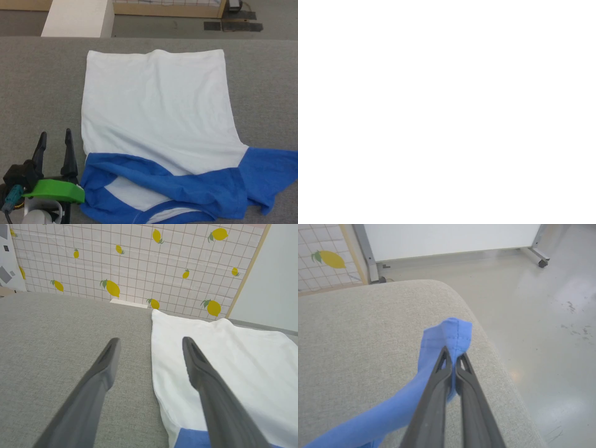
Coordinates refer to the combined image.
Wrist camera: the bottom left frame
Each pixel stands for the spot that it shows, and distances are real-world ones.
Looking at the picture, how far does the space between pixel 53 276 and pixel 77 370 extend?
927 millimetres

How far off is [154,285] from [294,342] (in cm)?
65.8

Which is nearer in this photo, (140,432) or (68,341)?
(140,432)

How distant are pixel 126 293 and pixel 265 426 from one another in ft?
2.797

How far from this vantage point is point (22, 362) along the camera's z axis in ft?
0.684

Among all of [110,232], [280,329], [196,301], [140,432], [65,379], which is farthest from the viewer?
[280,329]

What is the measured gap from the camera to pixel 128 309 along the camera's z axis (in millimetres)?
403

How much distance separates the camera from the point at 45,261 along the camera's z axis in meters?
0.849

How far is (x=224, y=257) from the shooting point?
750 mm

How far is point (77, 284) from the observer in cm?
91.5

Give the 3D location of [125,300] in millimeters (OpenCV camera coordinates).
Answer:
(-145, -219, 937)

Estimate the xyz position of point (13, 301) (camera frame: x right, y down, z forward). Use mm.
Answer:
(-332, -85, 362)

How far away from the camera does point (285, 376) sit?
0.866 ft

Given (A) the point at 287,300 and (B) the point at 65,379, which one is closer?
(B) the point at 65,379

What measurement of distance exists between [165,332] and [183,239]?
620 mm

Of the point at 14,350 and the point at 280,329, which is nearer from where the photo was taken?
the point at 14,350

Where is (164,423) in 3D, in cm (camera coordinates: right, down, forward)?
(1.7, 9.7, 17.4)

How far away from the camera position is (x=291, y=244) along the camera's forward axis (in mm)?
809

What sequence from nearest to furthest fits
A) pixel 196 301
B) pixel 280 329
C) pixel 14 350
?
1. pixel 14 350
2. pixel 196 301
3. pixel 280 329

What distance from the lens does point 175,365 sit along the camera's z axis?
240 millimetres

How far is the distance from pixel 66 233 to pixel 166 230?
0.505m

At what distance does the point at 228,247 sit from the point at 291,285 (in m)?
0.553

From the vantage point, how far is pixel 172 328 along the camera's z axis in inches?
13.30
